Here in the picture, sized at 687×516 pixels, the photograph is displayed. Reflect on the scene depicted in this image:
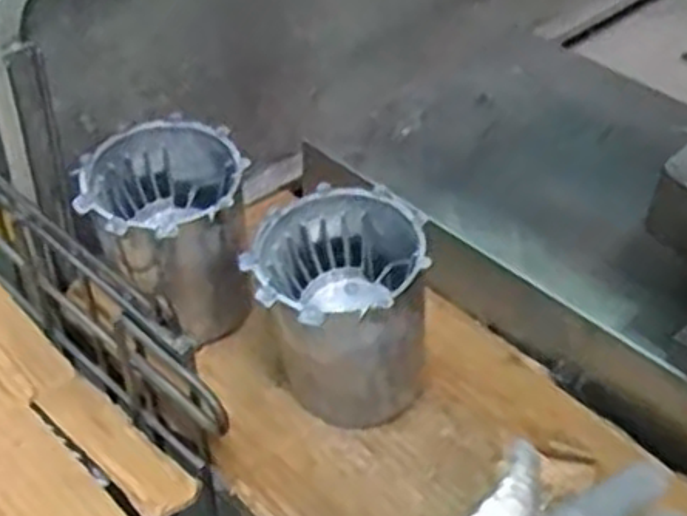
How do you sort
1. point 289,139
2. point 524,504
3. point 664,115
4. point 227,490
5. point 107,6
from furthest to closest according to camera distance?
point 289,139
point 664,115
point 107,6
point 227,490
point 524,504

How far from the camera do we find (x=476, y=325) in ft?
2.058

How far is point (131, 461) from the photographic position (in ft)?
1.768

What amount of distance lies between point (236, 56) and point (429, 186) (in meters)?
0.178

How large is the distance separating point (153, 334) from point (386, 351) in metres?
0.127

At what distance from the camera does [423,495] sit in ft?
1.718

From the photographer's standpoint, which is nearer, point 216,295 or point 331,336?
point 331,336

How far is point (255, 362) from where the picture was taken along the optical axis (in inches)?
23.75

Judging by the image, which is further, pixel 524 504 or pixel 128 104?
pixel 128 104

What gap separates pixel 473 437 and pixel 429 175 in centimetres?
19.9

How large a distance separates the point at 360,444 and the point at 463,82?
33.2 cm

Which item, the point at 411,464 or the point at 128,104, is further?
the point at 128,104

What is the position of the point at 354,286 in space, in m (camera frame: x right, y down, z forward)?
(0.006, 0.018, 0.569)

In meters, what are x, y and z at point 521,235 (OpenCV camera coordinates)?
(0.117, -0.014, 0.622)

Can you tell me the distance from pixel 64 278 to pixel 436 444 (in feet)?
0.907

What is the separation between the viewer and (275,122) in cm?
75.9

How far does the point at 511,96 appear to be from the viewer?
74.4cm

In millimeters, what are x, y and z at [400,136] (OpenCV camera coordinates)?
(42, -89, 700)

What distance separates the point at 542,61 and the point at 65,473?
491 mm

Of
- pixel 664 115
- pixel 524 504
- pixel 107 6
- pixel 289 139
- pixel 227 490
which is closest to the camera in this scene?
pixel 524 504

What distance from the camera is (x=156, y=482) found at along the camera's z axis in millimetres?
523

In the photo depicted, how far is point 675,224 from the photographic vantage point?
540mm

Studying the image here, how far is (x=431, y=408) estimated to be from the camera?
574 mm
